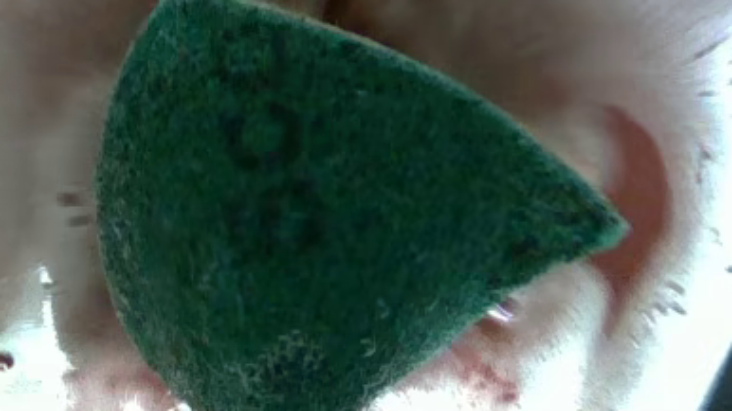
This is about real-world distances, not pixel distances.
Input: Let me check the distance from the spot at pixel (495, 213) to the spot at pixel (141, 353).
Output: 5.0 centimetres
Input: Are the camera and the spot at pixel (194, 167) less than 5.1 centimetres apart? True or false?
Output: false
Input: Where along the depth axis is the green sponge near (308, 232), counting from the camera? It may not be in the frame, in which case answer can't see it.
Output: 7.0 centimetres
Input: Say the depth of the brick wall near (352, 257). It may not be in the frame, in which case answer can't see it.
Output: can't see it
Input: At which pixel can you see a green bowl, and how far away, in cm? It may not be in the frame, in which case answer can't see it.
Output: can't see it
